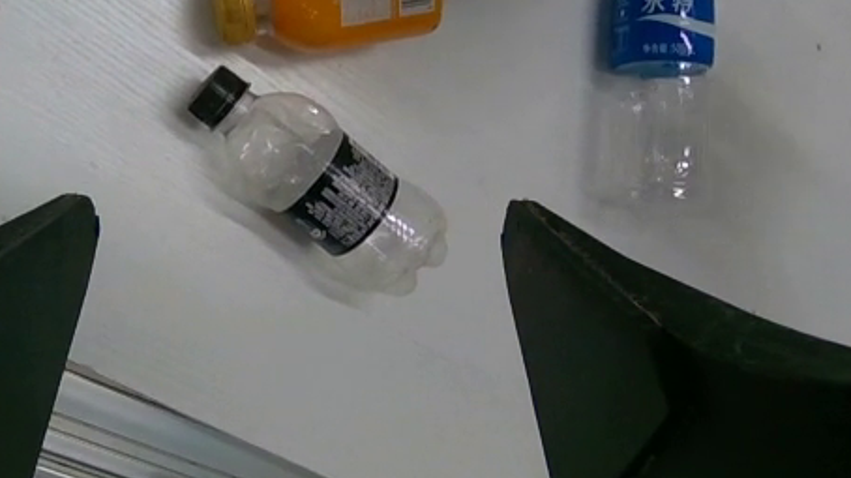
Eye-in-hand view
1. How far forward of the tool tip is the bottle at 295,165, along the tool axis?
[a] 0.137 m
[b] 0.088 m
a
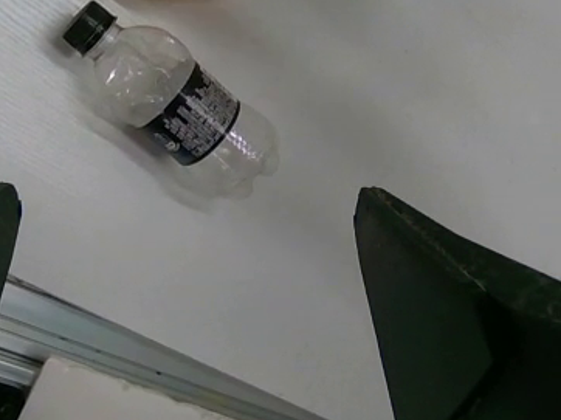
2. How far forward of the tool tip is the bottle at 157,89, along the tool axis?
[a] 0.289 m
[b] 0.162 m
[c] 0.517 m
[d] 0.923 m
b
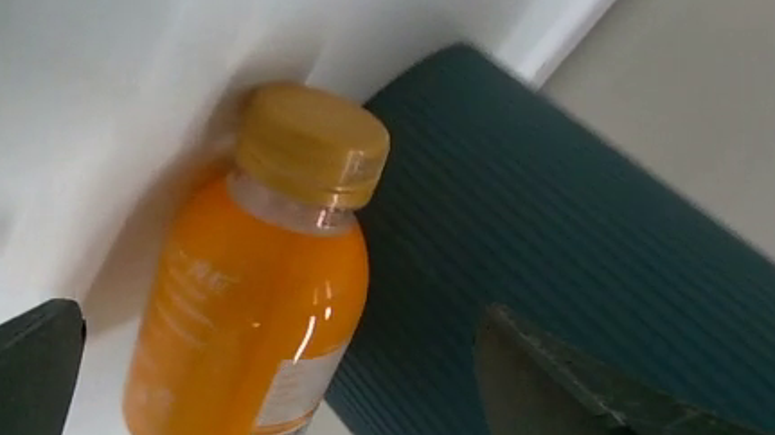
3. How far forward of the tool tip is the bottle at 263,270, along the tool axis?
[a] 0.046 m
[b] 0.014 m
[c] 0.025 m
c
